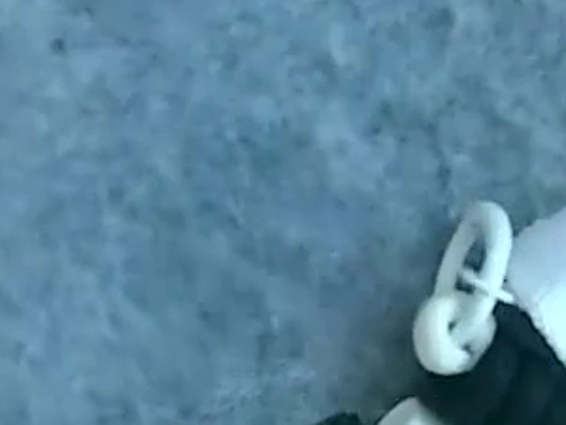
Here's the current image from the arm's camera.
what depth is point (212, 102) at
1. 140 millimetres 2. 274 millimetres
1

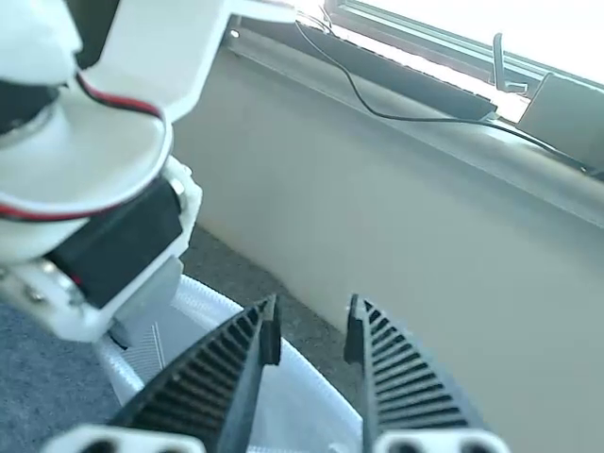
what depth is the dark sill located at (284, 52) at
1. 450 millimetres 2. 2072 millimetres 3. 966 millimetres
1

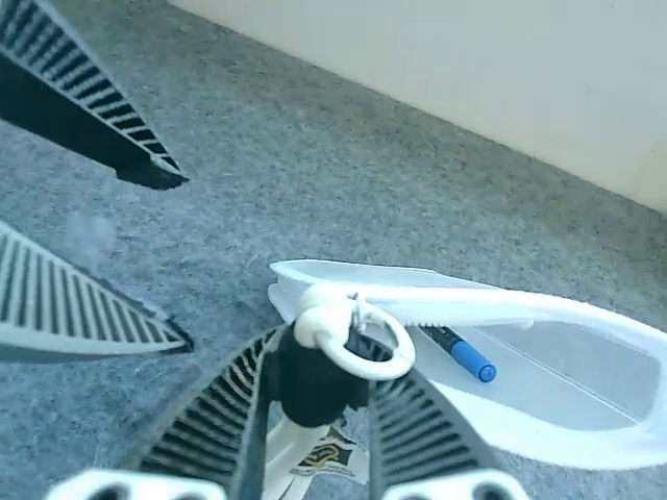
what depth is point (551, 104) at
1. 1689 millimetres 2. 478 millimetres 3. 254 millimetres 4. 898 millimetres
2

